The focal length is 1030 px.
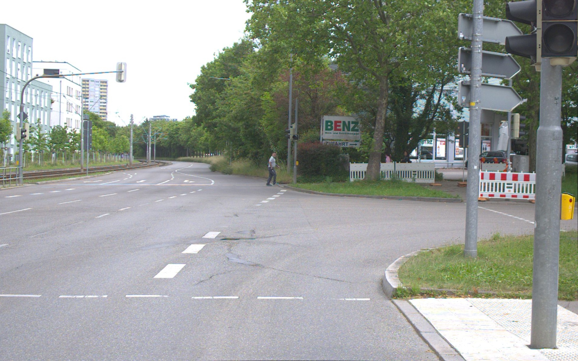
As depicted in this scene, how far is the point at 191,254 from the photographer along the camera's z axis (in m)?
15.4

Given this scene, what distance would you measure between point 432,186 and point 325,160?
34.7 feet

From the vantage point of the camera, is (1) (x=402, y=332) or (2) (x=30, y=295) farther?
(2) (x=30, y=295)

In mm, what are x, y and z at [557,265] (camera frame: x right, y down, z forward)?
(3660, 1190, 13975)

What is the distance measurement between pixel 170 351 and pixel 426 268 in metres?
5.38

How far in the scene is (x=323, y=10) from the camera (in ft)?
143

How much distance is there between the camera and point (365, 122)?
5515 cm

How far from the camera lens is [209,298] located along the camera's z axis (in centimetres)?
1115

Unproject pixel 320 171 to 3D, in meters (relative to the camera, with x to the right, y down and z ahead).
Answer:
(1.73, -0.28, 53.48)

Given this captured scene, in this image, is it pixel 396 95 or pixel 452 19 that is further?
pixel 396 95

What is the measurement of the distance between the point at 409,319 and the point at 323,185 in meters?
35.2

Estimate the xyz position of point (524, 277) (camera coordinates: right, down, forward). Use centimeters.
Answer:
(282, 119, 1225)

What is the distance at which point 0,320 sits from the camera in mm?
9515

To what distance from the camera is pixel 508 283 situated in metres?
11.7

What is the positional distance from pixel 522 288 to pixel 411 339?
3066 millimetres

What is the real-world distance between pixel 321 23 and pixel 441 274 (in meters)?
30.7

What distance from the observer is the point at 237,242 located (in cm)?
1789

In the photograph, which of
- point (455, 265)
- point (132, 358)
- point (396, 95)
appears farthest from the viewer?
point (396, 95)

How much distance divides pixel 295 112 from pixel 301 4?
22.7 metres

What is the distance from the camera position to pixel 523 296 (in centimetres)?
1096

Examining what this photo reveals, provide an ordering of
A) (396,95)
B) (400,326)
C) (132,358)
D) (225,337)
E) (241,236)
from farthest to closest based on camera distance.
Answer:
(396,95), (241,236), (400,326), (225,337), (132,358)

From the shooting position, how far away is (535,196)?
36209 millimetres

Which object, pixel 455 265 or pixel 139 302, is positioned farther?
pixel 455 265
